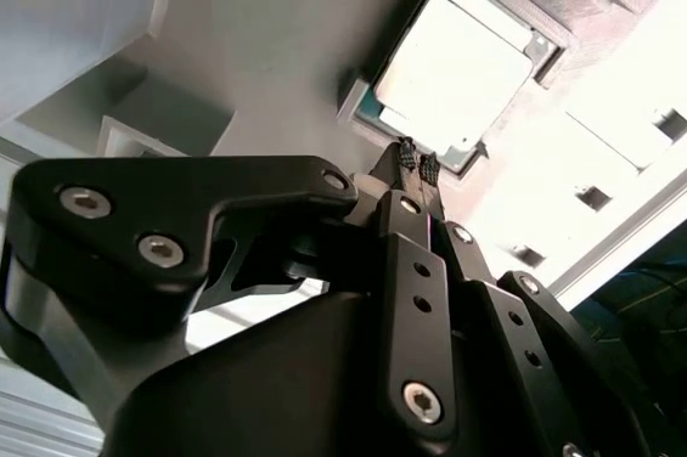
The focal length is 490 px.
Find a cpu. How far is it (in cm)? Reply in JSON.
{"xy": [460, 77], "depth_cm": 16.4}
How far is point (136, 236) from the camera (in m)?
0.076
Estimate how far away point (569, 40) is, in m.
0.155
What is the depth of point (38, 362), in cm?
8.9
